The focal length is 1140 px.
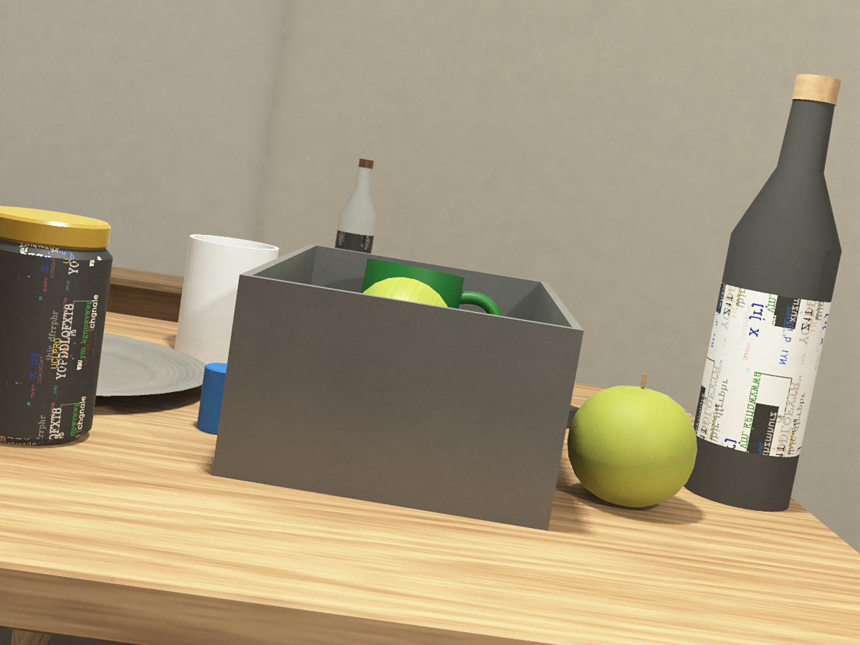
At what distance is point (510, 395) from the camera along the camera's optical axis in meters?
0.66

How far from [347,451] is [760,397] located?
0.30 m

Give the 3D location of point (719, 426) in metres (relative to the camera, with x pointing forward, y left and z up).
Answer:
(0.800, -0.202, -0.072)

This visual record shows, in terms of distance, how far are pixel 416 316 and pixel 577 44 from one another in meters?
3.24

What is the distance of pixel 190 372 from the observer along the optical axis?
0.89 metres

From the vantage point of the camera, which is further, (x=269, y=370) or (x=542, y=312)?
(x=542, y=312)

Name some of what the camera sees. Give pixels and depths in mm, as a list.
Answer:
- bottle [771,320]: 778 mm
- jar [50,323]: 659 mm

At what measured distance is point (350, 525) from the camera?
621 mm

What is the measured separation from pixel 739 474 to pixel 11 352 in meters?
0.48

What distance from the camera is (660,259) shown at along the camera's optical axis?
3.55 m

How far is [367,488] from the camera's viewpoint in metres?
0.67

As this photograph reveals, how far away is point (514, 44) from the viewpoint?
3.89m

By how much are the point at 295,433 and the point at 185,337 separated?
366mm

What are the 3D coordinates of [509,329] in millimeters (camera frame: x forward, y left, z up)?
(655, -46, -4)

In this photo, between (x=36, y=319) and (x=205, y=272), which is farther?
(x=205, y=272)

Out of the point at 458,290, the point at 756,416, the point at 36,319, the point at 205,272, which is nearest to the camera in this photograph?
the point at 36,319

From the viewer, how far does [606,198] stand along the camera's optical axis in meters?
3.67

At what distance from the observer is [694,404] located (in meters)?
3.48
